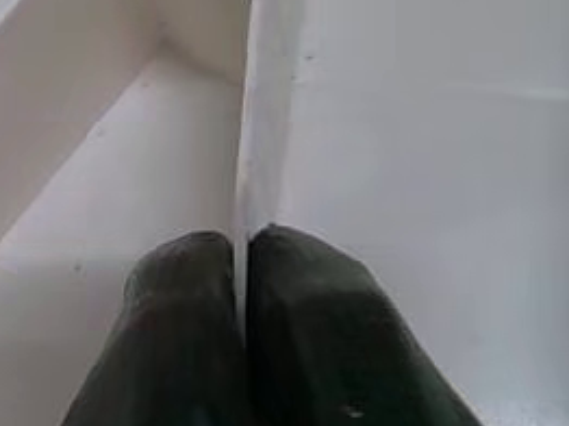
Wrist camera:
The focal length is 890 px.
How far do you reckon the spot at (561, 385) is from the spot at (133, 53)? Answer in millimeters.
Answer:
80 mm.
Tell me the distance from the viewpoint to the spot at (389, 224). Answer in millimeters.
Answer:
123 mm.
Guess how far the spot at (561, 385) is from the lens. Answer in millimeters.
Answer:
113 mm.
Work out which of the spot at (133, 53) and the spot at (559, 385) is closer to the camera.
Answer:
The spot at (559, 385).
Give me the range from the camera to the spot at (431, 127). Answer in millimeters.
Answer:
127 mm.
Let me know the depth of the spot at (526, 142). Answer in millimeters.
Answer:
126 mm.
Estimate how far from the lens the spot at (40, 205) is. Answer in millimeters.
Answer:
141 mm.
Distance from the spot at (431, 127) to the spot at (559, 385)? Answer in millimeters.
Answer:
38 mm.
